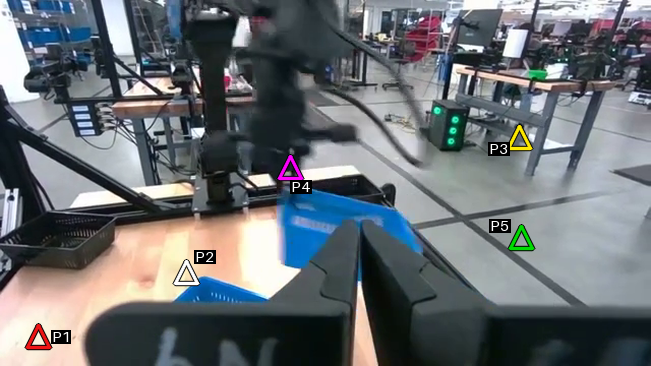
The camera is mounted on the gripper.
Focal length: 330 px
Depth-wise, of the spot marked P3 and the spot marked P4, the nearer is the spot marked P4.
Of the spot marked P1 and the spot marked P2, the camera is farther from the spot marked P2.
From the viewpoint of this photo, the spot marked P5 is 221 cm away.
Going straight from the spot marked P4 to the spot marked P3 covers 381 cm.
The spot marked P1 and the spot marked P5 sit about 247 cm from each other.
